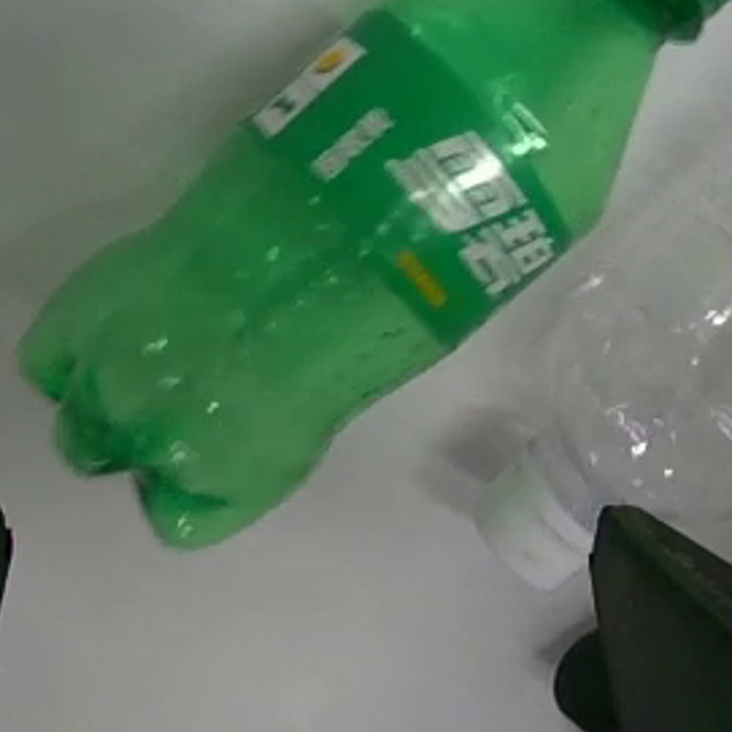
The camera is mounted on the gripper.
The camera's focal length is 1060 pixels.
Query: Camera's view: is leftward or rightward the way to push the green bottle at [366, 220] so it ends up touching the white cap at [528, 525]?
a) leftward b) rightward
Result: b
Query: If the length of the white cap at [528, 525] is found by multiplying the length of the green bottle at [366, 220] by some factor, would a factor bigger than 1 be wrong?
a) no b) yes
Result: b
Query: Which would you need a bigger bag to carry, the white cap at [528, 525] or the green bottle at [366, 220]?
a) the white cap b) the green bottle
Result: b
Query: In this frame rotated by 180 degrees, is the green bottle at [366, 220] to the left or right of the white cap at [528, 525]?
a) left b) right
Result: b
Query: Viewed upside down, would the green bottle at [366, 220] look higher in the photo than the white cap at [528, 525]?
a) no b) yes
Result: a
